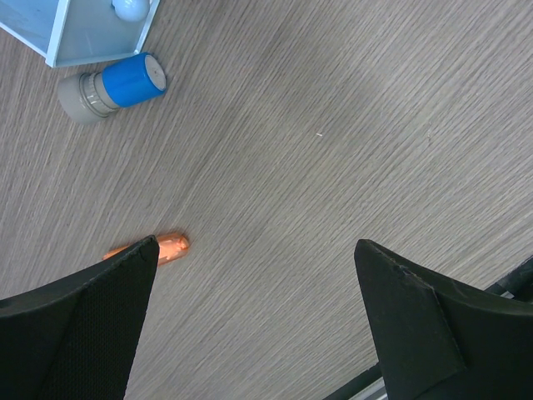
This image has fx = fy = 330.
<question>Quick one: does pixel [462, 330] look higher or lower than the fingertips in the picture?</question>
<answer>lower</answer>
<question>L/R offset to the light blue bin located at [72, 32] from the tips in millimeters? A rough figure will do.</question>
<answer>left by 89</answer>
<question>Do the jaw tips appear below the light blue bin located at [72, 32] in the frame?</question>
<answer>yes</answer>
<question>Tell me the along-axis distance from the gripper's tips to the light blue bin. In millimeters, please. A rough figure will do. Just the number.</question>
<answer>80</answer>
